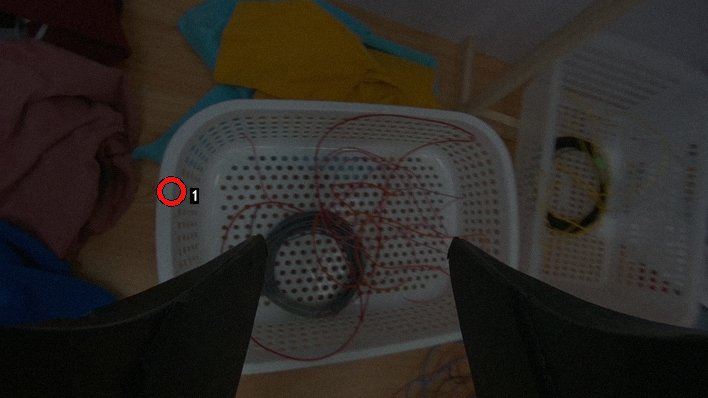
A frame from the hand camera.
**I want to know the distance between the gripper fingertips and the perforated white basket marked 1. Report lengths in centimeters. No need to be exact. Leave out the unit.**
21

